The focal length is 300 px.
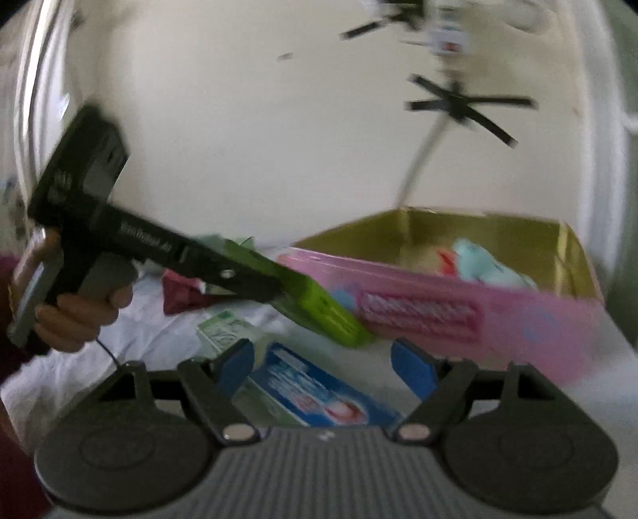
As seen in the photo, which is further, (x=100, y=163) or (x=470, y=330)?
(x=470, y=330)

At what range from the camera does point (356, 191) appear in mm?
541

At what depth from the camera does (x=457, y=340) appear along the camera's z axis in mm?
214

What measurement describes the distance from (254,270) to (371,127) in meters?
0.44

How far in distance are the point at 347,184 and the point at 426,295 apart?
1.232ft

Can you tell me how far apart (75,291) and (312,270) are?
20.7cm

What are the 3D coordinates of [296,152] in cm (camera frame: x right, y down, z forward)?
(-6.0, -24.7, 54.6)

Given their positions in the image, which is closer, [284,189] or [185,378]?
[185,378]

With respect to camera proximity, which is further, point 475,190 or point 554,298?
point 475,190

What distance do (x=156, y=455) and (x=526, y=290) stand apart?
0.691 ft

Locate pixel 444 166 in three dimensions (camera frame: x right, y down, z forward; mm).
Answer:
(208, -199, 471)

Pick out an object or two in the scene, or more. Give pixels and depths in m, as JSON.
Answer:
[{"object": "toothpaste box", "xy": [315, 391], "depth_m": 0.168}]

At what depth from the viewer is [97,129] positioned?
0.402ft

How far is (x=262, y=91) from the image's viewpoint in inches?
20.18

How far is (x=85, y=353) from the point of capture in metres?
0.26

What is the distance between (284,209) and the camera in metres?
0.60

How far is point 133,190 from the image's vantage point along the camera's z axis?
0.73 meters

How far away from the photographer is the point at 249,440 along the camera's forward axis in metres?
0.05
